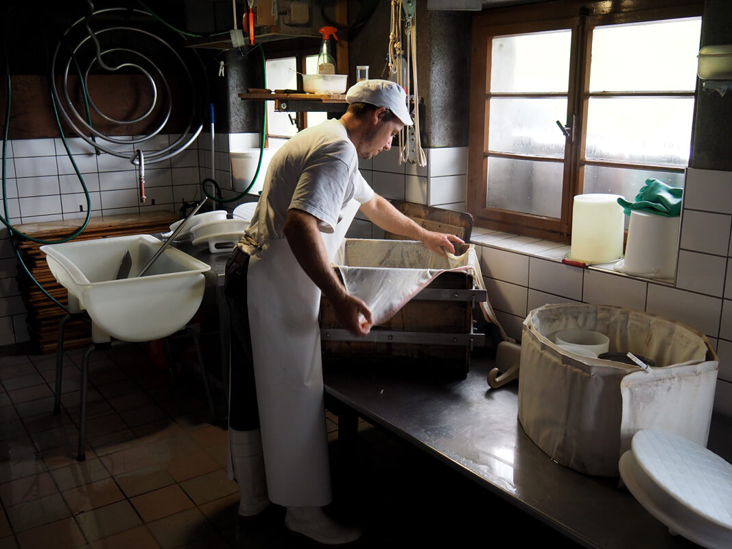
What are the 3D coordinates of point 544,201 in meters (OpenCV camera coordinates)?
(0.73, -0.30, 2.76)

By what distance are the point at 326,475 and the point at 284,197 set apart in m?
0.93

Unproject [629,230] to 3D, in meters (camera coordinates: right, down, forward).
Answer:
(0.87, -0.14, 2.23)

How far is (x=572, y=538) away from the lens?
146cm

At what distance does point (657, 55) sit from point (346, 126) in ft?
3.57

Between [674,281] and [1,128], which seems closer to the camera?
[674,281]

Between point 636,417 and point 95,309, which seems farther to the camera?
point 95,309

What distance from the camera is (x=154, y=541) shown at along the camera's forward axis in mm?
2302

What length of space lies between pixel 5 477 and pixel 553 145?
2.56m

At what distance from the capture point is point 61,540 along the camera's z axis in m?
2.31

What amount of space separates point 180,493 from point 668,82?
2.29 metres

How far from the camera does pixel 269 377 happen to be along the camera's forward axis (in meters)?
2.18

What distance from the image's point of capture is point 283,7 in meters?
3.01

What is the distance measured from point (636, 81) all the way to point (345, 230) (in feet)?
3.72

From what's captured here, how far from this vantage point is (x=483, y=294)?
2112 mm

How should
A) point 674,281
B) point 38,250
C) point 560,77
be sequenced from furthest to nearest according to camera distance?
1. point 38,250
2. point 560,77
3. point 674,281

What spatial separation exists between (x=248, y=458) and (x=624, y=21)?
1982 mm

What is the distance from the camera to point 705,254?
197cm

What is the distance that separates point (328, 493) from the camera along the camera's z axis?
2.25 m

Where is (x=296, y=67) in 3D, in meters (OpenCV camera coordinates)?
(-0.41, -1.21, 3.96)

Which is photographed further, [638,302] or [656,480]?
[638,302]

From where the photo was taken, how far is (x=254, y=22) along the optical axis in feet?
10.5

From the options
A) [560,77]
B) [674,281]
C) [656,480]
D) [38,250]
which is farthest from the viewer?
[38,250]
